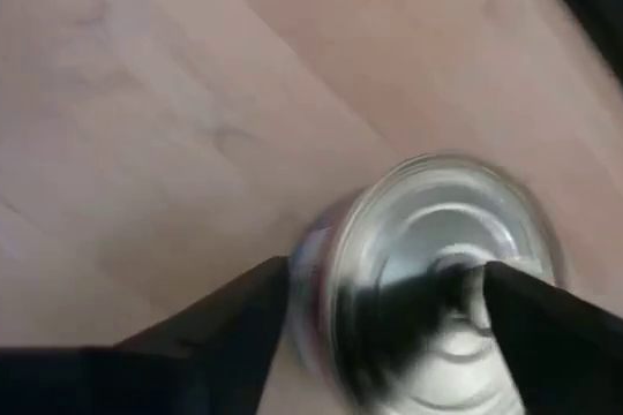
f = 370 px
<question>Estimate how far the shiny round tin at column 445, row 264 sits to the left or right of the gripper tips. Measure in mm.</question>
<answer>right: 15 mm</answer>
